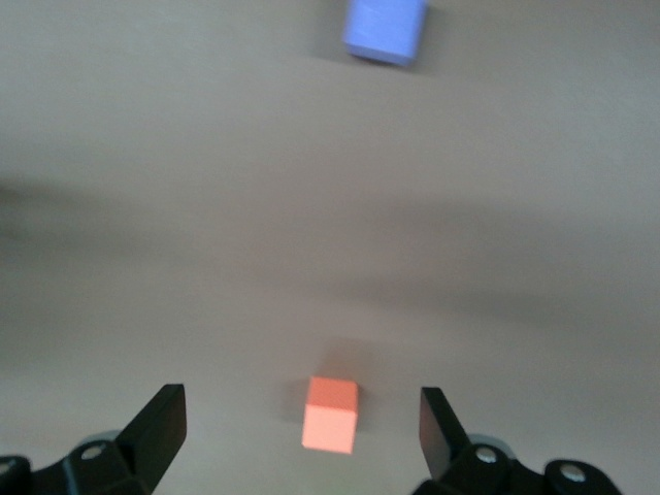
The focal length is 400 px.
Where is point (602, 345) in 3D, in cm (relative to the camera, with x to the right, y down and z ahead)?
(34.1, 12.2, 49.8)

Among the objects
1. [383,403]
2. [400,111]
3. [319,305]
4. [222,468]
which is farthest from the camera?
[222,468]

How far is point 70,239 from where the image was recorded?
19.08 inches

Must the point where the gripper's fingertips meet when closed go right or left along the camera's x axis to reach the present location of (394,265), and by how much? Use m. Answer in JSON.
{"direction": "right", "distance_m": 0.085}

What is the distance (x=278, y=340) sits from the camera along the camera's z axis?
51.7cm

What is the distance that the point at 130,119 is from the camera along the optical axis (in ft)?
1.428

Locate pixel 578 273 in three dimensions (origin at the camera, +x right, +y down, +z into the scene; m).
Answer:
(0.291, 0.029, 0.469)

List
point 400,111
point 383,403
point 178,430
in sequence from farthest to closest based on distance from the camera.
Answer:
point 383,403
point 400,111
point 178,430

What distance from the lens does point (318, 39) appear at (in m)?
0.402

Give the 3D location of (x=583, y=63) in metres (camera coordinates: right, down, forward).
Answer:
(0.253, -0.187, 0.398)

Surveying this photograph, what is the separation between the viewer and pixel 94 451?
10.4 centimetres

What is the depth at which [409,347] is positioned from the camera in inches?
20.14

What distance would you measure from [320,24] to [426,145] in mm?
165

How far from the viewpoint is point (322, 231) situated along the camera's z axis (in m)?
0.467

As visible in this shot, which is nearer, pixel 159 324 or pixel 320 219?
pixel 320 219

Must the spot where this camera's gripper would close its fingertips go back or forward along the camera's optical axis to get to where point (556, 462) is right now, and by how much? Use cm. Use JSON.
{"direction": "back", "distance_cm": 6.3}

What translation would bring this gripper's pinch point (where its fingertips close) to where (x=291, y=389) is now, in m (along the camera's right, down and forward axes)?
(-0.045, 0.131, 0.378)

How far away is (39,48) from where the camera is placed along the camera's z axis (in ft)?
1.366

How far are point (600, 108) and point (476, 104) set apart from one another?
128mm

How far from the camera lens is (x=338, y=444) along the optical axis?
0.495m

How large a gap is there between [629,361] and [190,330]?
56.5 cm

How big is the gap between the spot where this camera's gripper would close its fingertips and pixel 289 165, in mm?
322

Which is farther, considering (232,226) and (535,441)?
(535,441)

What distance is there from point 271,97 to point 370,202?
156 mm

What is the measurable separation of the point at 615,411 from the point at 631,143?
35.3 centimetres

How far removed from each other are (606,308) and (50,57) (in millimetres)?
694

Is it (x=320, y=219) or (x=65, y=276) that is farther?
(x=65, y=276)
